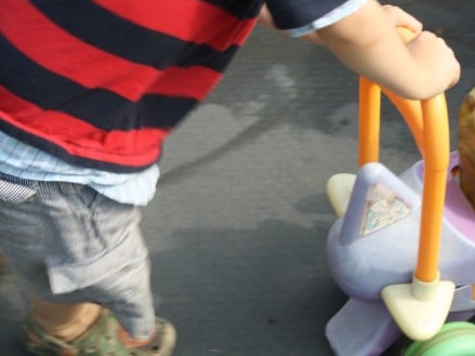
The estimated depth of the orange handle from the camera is 114.6 centimeters.
